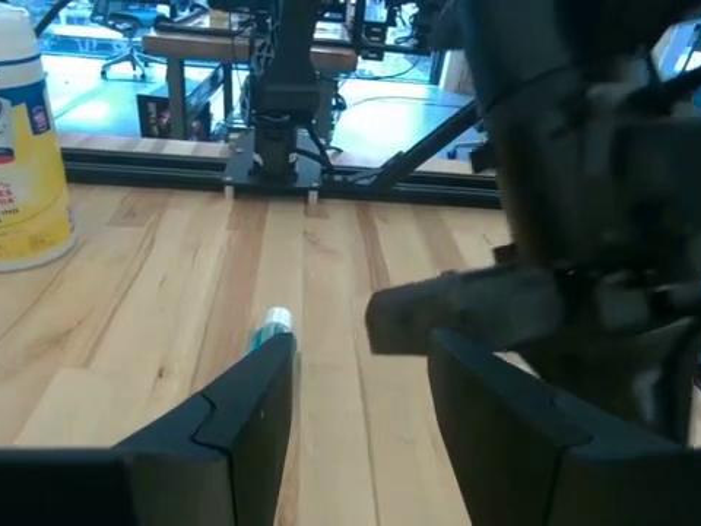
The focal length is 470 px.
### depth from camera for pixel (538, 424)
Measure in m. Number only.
0.065

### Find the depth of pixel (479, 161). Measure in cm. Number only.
19.5

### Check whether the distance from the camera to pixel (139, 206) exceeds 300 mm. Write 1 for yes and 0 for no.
1

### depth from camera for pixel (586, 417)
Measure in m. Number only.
0.068

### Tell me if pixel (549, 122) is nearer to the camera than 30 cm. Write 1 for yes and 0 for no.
1

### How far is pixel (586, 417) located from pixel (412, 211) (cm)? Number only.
56.1

